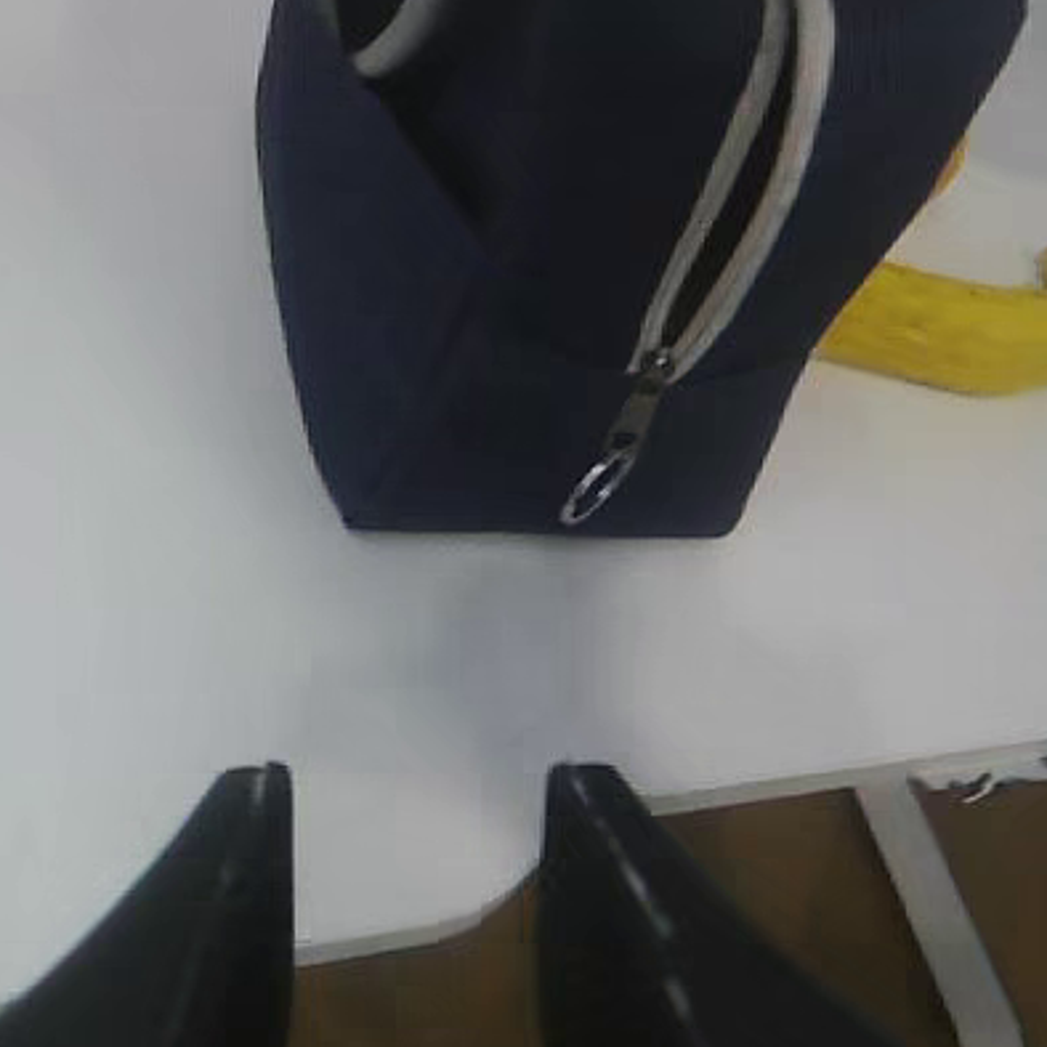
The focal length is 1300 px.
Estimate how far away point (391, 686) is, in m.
0.40
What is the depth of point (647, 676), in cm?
41.8
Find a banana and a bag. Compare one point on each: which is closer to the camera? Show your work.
Banana: pixel (923, 328), depth ~ 49.4 cm
Bag: pixel (588, 168), depth ~ 29.9 cm
Depths: 29.9 < 49.4
Closer: bag
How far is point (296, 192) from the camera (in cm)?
41.2
